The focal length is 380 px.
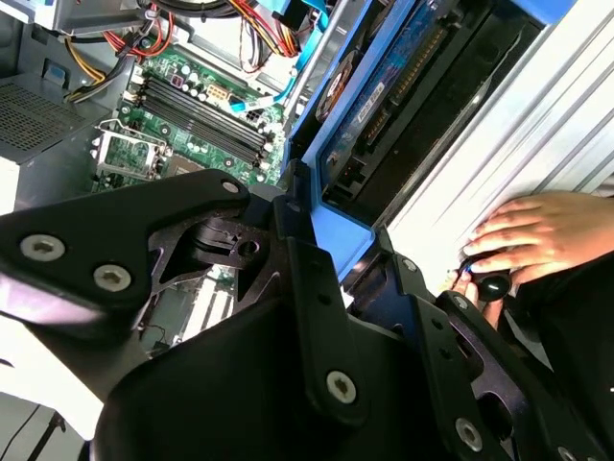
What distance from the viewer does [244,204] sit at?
0.11m

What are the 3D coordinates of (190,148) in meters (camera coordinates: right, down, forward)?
(-0.125, -0.087, 0.409)

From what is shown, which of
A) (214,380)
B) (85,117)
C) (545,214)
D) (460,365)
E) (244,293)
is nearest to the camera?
(214,380)

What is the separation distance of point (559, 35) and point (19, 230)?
0.46 m

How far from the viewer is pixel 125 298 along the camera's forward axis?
0.07 m

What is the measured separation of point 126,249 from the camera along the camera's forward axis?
2.88 inches

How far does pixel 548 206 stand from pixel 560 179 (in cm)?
4.1

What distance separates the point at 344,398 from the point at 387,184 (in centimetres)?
8.7

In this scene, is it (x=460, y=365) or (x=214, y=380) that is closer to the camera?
(x=214, y=380)

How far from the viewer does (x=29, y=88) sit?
1.193ft

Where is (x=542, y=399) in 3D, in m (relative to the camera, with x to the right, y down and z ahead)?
(0.058, 0.041, 0.091)

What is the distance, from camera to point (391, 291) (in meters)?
0.12

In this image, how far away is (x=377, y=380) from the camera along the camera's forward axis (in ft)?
0.26

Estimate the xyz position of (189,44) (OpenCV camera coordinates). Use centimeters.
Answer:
(-11.4, -18.0, 36.9)

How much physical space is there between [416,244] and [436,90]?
394 mm

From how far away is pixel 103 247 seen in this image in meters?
0.07

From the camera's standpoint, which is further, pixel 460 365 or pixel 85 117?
pixel 85 117

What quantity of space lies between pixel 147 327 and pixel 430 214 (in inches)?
13.69

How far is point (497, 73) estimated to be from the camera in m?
0.11

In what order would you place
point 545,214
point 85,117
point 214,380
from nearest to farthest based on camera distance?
point 214,380
point 85,117
point 545,214

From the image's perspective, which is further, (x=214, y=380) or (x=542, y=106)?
(x=542, y=106)

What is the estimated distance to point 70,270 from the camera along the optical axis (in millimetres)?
64
